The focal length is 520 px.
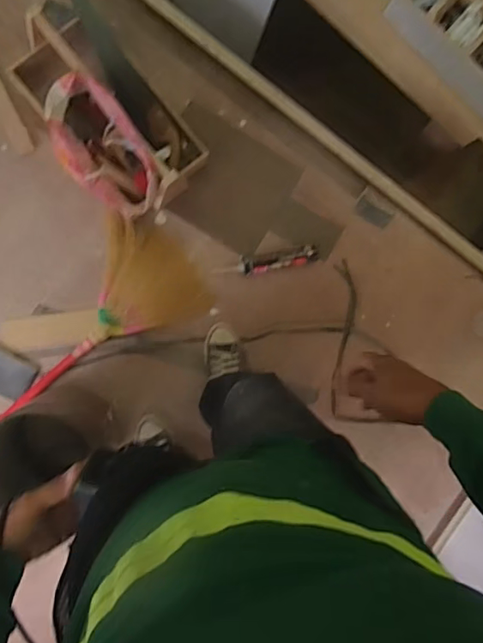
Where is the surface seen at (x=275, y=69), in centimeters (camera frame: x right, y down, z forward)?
(12.6, -93.3, 194.2)

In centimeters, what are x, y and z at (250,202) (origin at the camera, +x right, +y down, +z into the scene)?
(2.6, -33.6, 148.4)

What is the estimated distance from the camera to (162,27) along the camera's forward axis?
140.0 cm

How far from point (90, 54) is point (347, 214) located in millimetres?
793

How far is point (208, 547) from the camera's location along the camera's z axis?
35.6cm

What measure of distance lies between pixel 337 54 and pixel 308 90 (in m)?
0.160

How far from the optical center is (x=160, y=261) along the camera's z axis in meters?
1.410

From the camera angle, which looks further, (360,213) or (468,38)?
(360,213)

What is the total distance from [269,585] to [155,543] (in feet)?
0.332

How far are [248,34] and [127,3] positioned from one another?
1.149 ft

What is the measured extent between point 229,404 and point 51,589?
1.369 feet

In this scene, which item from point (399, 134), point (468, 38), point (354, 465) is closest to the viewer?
point (354, 465)

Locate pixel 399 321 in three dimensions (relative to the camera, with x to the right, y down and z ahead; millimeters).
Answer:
(459, -1, 1529)

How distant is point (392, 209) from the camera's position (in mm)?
1482

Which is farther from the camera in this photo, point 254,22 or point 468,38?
point 254,22

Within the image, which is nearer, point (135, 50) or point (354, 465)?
point (354, 465)

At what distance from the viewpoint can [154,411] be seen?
58.61 inches

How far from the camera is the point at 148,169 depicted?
1223 millimetres

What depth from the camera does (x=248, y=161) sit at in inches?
57.00

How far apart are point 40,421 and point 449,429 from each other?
1.110 m

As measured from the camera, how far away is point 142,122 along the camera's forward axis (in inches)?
53.80

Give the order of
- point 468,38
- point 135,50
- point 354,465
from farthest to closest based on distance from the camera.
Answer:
point 135,50
point 468,38
point 354,465

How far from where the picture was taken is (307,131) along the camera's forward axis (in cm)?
145.4
